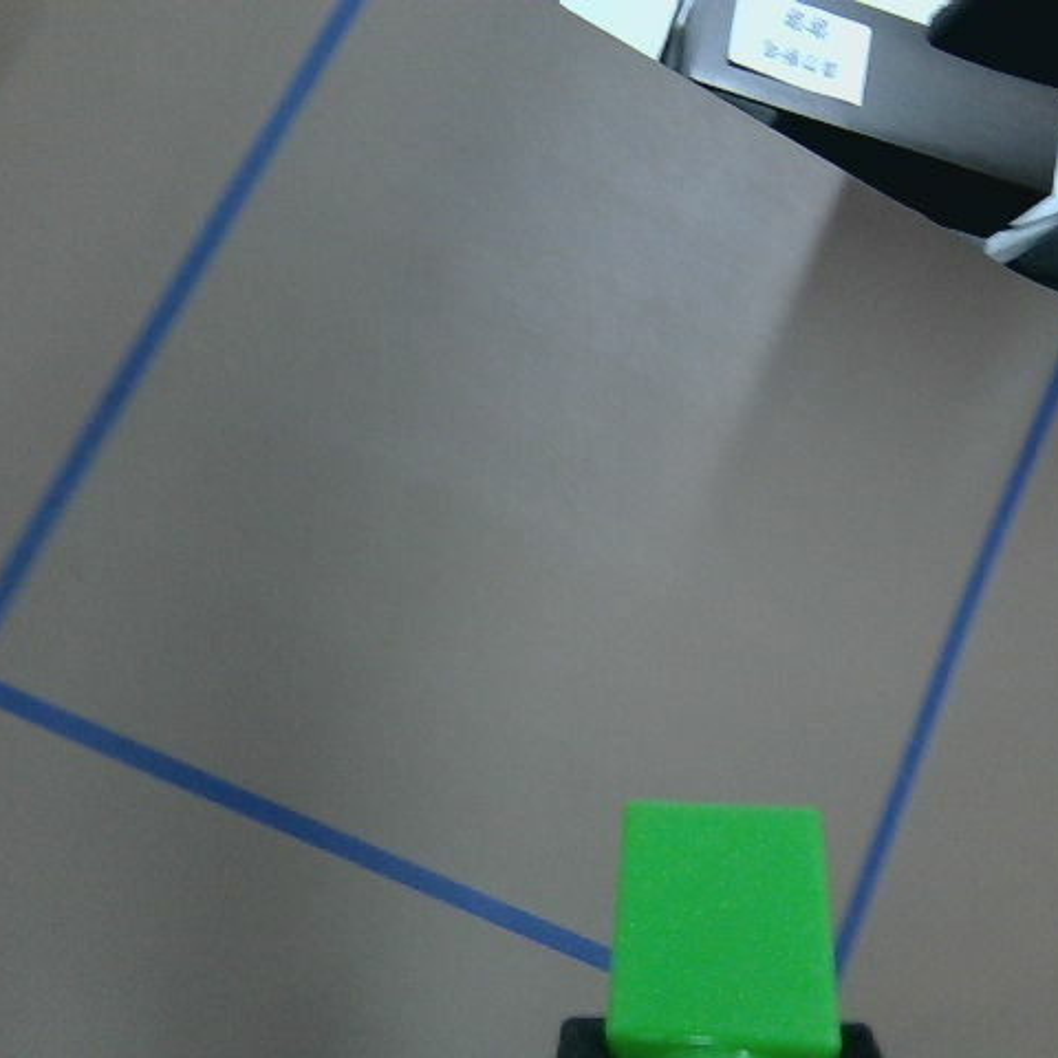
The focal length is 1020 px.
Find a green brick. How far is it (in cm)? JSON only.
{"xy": [721, 968], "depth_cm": 13.9}
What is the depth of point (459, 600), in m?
0.461
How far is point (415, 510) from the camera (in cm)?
46.1
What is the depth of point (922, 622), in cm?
51.3
